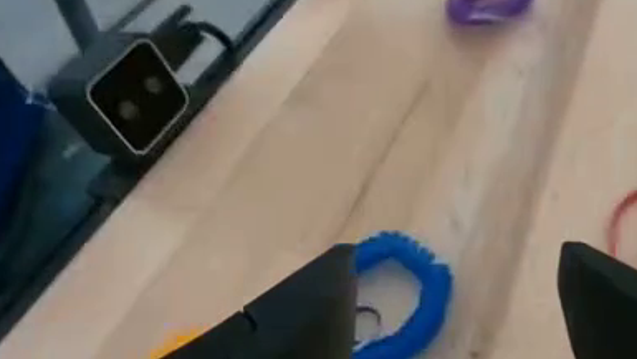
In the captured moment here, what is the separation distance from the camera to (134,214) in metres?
0.262

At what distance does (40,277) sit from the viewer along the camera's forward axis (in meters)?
0.254

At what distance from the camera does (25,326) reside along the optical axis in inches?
9.36

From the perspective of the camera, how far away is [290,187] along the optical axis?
0.804ft

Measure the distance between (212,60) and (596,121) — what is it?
0.706ft

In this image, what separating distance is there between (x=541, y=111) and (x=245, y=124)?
146 mm

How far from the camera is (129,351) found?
21.4 centimetres

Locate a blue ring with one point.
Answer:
[399, 301]

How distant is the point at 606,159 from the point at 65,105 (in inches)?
9.16

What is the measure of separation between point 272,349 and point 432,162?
0.577 ft

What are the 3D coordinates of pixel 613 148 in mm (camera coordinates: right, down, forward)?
(122, -13, 207)

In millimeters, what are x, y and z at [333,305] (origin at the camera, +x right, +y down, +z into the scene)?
(3, 20, 85)

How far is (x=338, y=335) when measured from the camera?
0.290 feet

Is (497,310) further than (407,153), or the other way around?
(407,153)

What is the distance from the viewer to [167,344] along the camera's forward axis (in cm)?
21.1

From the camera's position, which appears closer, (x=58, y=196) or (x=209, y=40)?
(x=58, y=196)

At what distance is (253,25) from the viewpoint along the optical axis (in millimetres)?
345
